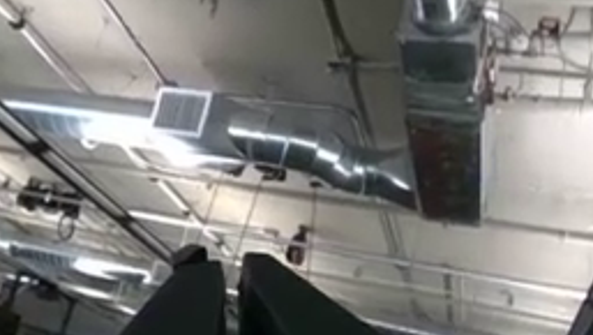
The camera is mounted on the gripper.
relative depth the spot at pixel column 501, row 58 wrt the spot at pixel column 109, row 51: -1.6ft
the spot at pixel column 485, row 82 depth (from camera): 10.1ft
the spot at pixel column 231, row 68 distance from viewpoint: 12.1ft
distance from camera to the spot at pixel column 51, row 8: 11.5ft
